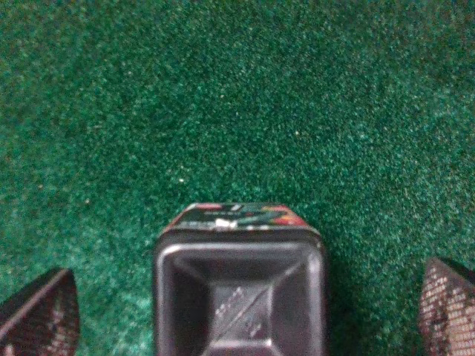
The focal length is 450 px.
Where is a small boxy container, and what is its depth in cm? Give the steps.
Location: (240, 268)
Edges: (154, 279), (325, 279)
Apparent size = 325 - 154 = 171 px
Actual size ≈ 3.7 cm
Distance from the camera = focal length · actual size / apparent size = 450 · 3.7 / 171 = 9.7 cm
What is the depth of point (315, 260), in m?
0.097
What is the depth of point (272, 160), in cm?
17.4
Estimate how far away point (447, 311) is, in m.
0.101
